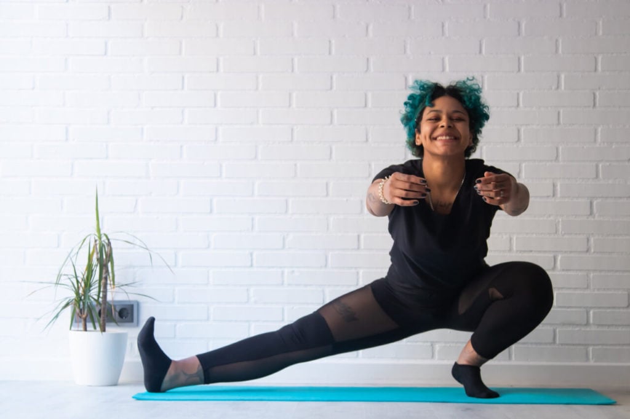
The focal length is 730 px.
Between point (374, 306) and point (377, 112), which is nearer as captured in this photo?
point (374, 306)

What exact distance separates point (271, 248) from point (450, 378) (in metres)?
1.05

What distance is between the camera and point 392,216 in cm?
293

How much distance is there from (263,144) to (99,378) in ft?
4.39

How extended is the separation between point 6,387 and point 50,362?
275 mm

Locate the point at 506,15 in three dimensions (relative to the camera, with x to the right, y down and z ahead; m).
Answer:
(0.93, -0.94, 3.53)

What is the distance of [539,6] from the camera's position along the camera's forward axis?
3.52m

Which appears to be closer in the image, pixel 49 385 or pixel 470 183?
pixel 470 183

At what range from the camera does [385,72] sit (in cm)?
355

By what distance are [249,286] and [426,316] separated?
1001 mm

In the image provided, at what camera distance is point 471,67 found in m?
3.52

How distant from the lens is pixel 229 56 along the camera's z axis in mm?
3596

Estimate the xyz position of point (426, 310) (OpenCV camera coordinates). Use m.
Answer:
(0.44, 0.40, 2.89)

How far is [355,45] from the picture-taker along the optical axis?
11.7ft

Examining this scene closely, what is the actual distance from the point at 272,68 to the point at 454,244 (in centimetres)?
136

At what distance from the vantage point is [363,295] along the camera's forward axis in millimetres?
2988

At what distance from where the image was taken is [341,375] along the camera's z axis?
348 centimetres

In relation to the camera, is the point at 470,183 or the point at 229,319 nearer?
the point at 470,183

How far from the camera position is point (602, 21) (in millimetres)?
3502

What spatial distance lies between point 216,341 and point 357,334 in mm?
904

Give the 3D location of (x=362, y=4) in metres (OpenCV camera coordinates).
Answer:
(0.23, -1.01, 3.56)
